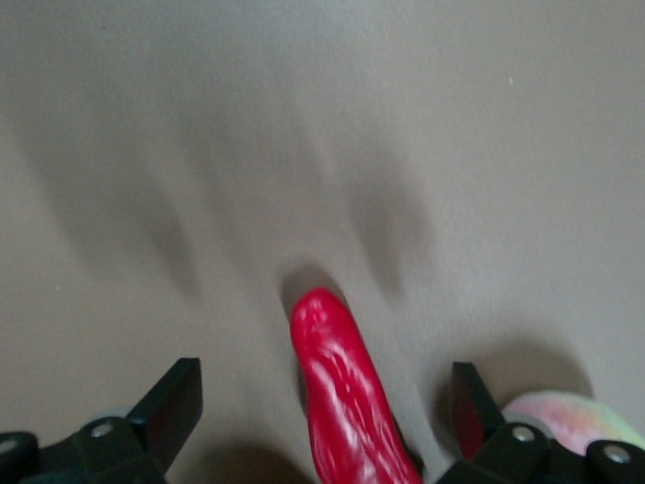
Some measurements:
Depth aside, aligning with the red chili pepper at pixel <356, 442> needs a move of 1.1 cm to the right and 3.1 cm down.
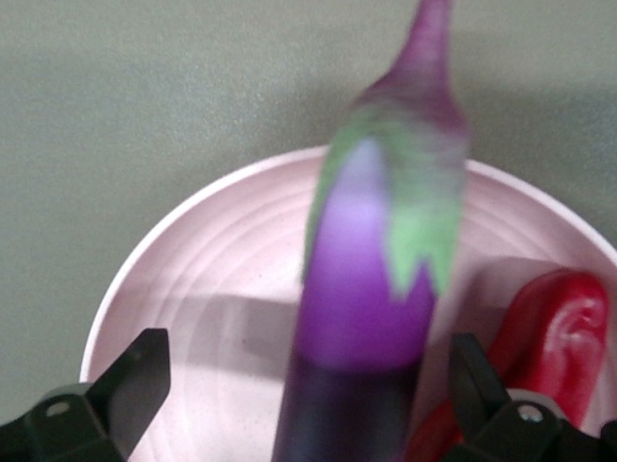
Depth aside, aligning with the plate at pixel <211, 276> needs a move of 3.6 cm to the left and 2.7 cm up.
